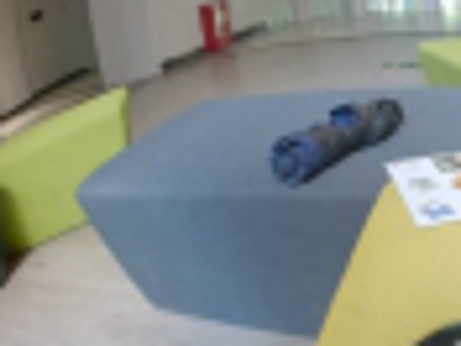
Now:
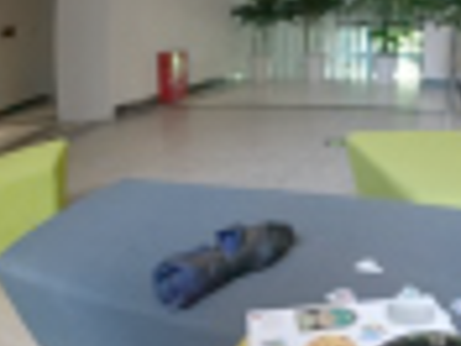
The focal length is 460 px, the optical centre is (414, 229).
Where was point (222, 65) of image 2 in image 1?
[264, 11]
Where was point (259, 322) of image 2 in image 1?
[399, 169]
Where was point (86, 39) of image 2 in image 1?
[123, 3]
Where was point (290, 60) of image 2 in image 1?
out of view
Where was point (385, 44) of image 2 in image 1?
out of view
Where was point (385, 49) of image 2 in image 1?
out of view
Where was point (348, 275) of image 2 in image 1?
out of view
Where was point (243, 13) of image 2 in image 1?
out of view
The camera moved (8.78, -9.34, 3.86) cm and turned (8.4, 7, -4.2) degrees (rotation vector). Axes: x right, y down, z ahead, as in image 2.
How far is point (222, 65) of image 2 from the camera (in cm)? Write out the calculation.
Same point in image 1: (264, 11)
Lens distortion: too large to triangulate
Estimated depth ≈ 570.9 cm
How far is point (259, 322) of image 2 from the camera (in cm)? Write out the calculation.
Same point in image 1: (399, 169)
Lens distortion: too large to triangulate
Estimated depth ≈ 45.4 cm
